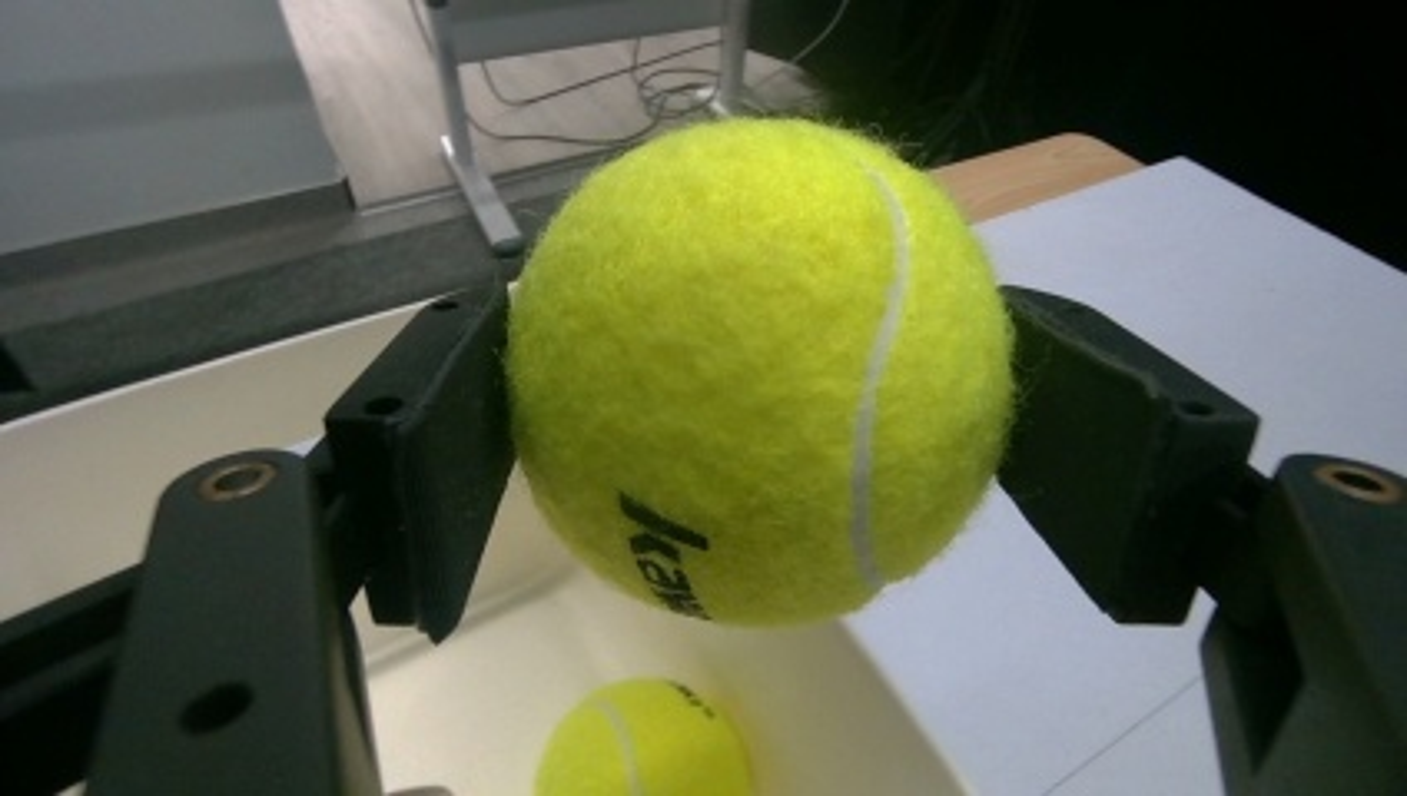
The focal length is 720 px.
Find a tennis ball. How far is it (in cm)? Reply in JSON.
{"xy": [758, 323], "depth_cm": 7.9}
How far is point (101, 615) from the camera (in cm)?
6.7
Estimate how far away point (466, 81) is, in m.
2.21
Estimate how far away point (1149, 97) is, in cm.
136.3
